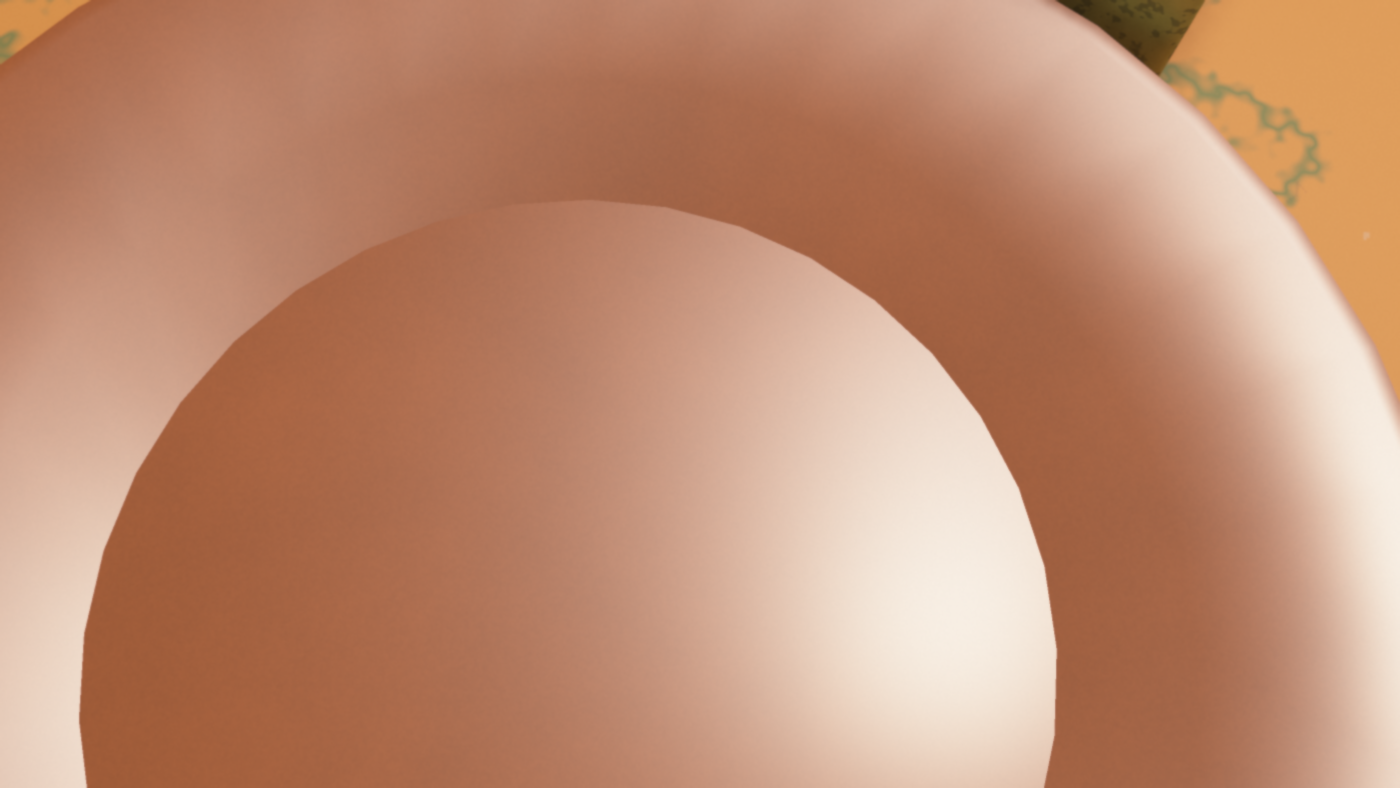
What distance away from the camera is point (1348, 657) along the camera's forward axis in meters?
0.202

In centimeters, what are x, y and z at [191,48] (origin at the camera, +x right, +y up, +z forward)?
(-8.1, 5.5, 22.9)

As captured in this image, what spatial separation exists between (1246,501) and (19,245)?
18.9 centimetres

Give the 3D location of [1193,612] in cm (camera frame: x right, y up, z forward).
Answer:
(7.2, -3.2, 21.0)

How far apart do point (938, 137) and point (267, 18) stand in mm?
110

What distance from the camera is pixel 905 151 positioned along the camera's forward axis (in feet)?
0.761

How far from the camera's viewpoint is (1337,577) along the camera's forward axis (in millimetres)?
205

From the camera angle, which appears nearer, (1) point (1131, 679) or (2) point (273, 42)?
(1) point (1131, 679)

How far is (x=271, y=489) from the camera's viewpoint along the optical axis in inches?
8.69

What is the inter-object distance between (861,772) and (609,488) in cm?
5.6

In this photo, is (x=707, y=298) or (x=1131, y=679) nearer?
(x=1131, y=679)

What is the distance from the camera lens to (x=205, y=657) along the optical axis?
0.213 metres

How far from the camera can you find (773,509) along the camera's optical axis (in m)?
0.220

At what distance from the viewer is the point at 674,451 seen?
0.223 metres

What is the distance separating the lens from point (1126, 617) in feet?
0.698

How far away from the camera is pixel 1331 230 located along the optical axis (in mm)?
240

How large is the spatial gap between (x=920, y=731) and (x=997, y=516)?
0.114 feet

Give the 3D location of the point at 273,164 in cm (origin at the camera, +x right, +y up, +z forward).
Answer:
(-6.9, 3.7, 23.1)

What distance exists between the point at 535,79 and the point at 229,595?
0.095 meters

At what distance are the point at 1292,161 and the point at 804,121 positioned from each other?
0.277 feet
